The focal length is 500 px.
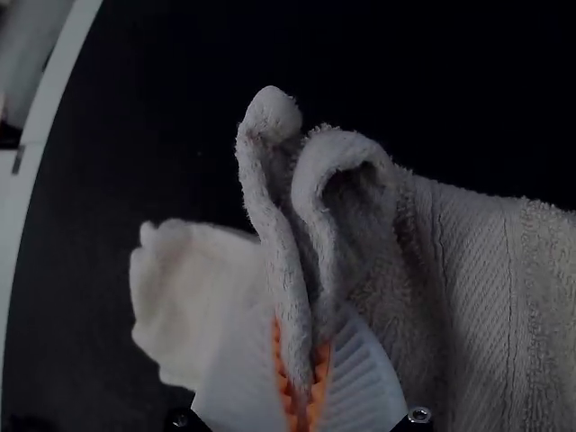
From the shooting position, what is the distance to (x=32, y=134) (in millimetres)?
614

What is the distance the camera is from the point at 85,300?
370 millimetres

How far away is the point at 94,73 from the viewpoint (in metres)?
0.46

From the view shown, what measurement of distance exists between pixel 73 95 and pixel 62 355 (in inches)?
11.11

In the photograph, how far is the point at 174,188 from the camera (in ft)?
1.04

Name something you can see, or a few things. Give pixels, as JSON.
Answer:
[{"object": "towel", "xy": [477, 269]}]

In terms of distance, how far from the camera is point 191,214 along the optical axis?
11.86 inches

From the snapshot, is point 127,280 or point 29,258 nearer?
point 127,280

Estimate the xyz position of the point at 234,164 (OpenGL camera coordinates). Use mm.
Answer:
(-35, 35, -286)

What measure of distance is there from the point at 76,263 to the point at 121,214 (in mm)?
78

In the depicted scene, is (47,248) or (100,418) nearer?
(100,418)

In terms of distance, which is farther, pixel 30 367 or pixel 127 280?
pixel 30 367

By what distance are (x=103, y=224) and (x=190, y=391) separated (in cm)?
16.6

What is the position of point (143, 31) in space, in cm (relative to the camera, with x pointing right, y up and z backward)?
(-14.1, 18.1, -41.2)

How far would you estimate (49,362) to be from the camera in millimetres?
402

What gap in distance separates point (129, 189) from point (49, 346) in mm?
186

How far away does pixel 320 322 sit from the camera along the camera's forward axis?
128mm

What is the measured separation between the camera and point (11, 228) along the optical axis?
590 mm
